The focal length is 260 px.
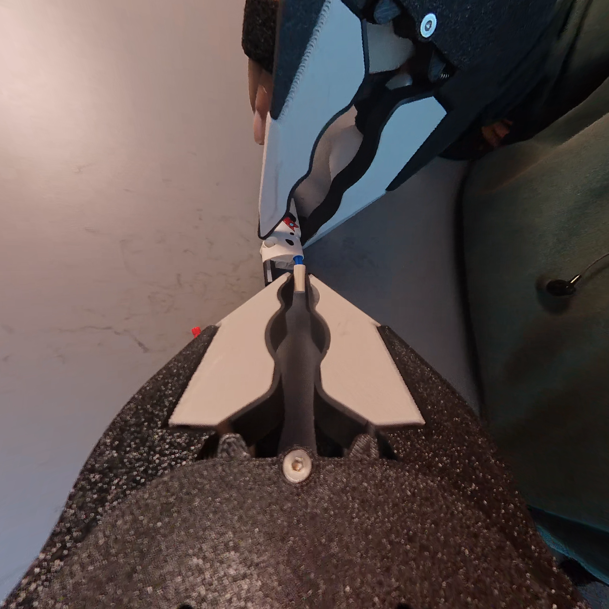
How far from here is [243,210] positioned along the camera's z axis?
0.543 feet

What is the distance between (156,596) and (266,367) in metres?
0.049

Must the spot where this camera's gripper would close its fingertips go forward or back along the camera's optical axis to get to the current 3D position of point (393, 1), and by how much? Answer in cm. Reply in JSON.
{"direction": "back", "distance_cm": 6.6}

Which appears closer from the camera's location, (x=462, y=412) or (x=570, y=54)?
(x=462, y=412)

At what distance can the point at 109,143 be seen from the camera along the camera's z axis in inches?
5.43

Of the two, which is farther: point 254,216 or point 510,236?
point 510,236

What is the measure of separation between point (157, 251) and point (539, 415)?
10.83 inches

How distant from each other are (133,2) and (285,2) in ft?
0.504

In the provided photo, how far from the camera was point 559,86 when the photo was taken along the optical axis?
0.244m

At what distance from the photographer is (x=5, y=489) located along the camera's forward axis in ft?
0.323

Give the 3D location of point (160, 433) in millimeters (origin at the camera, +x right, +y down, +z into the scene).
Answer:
(-35, 31, 62)

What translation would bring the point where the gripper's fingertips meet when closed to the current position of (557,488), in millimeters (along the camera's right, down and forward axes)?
(170, 138, 19)

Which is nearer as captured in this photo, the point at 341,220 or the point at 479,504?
the point at 479,504

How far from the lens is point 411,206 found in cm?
24.2

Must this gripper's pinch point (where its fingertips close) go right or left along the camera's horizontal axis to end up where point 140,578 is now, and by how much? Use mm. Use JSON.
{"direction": "left", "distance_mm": 25}

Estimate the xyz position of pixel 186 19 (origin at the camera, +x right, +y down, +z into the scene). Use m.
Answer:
(-0.080, -0.193, 0.173)

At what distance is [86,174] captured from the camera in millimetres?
130

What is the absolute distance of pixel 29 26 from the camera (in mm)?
131

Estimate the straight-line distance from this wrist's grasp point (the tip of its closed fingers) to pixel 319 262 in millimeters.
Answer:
37

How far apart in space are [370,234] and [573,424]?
7.38 inches

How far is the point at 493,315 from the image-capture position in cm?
21.3

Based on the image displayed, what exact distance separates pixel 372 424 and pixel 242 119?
20.5cm

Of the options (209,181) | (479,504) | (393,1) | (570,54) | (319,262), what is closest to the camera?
(479,504)

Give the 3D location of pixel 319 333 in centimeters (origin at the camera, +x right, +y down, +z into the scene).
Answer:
(0.6, 1.2, 10.6)

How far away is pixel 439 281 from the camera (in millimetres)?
237

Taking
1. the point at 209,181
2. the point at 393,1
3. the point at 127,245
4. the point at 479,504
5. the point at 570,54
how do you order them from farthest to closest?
the point at 570,54 → the point at 209,181 → the point at 127,245 → the point at 393,1 → the point at 479,504

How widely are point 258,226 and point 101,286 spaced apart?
0.087 metres
